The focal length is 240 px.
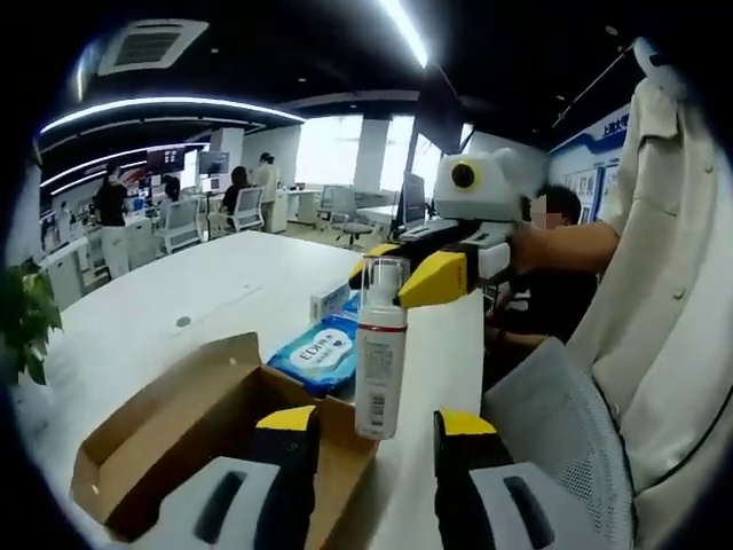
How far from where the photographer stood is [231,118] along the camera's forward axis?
11.250 feet

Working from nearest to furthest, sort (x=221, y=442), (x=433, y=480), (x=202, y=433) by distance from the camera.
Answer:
(x=202, y=433)
(x=221, y=442)
(x=433, y=480)

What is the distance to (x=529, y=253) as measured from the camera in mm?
224

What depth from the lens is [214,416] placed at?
183 mm

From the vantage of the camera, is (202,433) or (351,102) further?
(351,102)

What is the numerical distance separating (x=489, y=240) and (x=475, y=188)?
59 millimetres

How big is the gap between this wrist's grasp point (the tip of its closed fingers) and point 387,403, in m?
0.012

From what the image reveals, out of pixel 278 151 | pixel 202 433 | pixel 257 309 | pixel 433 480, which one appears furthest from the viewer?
pixel 278 151

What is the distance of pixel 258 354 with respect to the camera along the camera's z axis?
25.5cm

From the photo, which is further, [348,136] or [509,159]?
[348,136]

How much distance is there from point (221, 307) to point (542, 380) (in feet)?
2.116

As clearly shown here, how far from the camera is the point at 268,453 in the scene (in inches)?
2.49

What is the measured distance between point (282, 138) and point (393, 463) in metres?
6.030

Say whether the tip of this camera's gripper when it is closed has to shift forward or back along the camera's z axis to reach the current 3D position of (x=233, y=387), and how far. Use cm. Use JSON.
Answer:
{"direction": "forward", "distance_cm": 8.8}

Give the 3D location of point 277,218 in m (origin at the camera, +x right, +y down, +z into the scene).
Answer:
(-1.679, -1.358, 3.653)

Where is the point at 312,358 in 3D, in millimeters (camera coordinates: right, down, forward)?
(-97, 87, 342)

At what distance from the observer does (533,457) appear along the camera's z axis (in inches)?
8.03

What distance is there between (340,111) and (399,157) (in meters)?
1.643

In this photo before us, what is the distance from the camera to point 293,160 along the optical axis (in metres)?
4.434

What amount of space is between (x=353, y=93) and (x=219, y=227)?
310.5cm

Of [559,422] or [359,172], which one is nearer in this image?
[559,422]

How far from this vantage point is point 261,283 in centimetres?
61.6

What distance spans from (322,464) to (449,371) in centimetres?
27.3

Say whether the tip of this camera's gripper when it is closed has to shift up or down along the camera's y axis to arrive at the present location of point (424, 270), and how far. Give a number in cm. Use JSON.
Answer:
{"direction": "up", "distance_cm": 6.6}

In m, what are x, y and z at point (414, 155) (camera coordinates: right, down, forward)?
(0.162, -0.643, 0.934)

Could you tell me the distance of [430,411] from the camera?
12.87 inches

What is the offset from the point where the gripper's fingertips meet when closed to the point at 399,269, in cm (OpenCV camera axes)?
(1.4, -6.7, 0.9)
